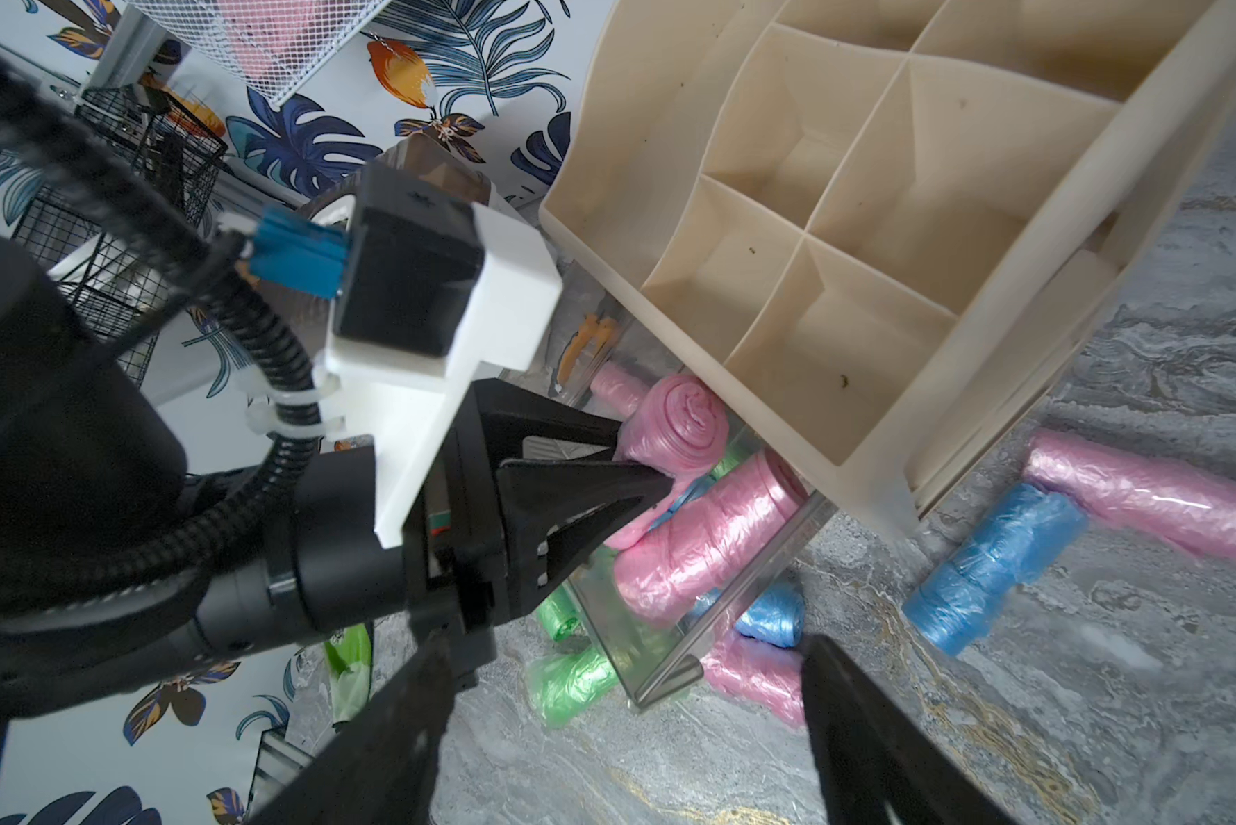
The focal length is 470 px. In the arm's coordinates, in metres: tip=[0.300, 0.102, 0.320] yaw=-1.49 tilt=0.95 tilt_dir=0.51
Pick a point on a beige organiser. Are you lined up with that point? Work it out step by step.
Beige organiser: at (866, 186)
Going straight down, the gripper lands at: (846, 616)
Offset right in the picture: about 0.059 m
Offset up in the picture: about 0.132 m
Picture right, in the arm's axes = (cos(yaw), sin(yaw)) = (cos(-1.49), sin(-1.49)) = (0.081, -0.997)
Picture up, in the arm's axes = (-sin(yaw), cos(yaw)) = (0.997, 0.081)
Move = offset right * picture right + offset up * picture up = 0.059 * (0.081, -0.997) + 0.132 * (0.997, 0.081) = (0.136, -0.048) m
Target = tip + move = (0.300, 0.102) + (0.136, -0.048) = (0.436, 0.054) m
Distance to move = sqrt(0.136^2 + (-0.048)^2) = 0.144 m
Lined up (within 0.02 m)? 0.144 >= 0.02, so no
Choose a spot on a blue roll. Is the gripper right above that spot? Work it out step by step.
Blue roll: at (1033, 522)
Going straight down, the gripper lands at: (846, 616)
Offset right in the picture: about 0.116 m
Offset up in the picture: about 0.053 m
Picture right, in the arm's axes = (cos(yaw), sin(yaw)) = (cos(-1.49), sin(-1.49)) = (0.081, -0.997)
Picture up, in the arm's axes = (-sin(yaw), cos(yaw)) = (0.997, 0.081)
Move = offset right * picture right + offset up * picture up = 0.116 * (0.081, -0.997) + 0.053 * (0.997, 0.081) = (0.062, -0.111) m
Target = tip + move = (0.300, 0.102) + (0.062, -0.111) = (0.362, -0.009) m
Distance to move = sqrt(0.062^2 + (-0.111)^2) = 0.127 m
Lined up (within 0.02 m)? 0.127 >= 0.02, so no
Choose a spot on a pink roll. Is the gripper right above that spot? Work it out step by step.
Pink roll: at (1162, 484)
Going straight down, the gripper lands at: (846, 616)
Offset right in the picture: about 0.176 m
Offset up in the picture: about 0.068 m
Picture right, in the arm's axes = (cos(yaw), sin(yaw)) = (cos(-1.49), sin(-1.49)) = (0.081, -0.997)
Picture up, in the arm's axes = (-sin(yaw), cos(yaw)) = (0.997, 0.081)
Move = offset right * picture right + offset up * picture up = 0.176 * (0.081, -0.997) + 0.068 * (0.997, 0.081) = (0.082, -0.170) m
Target = tip + move = (0.300, 0.102) + (0.082, -0.170) = (0.382, -0.068) m
Distance to move = sqrt(0.082^2 + (-0.170)^2) = 0.189 m
Lined up (within 0.02 m)? 0.189 >= 0.02, so no
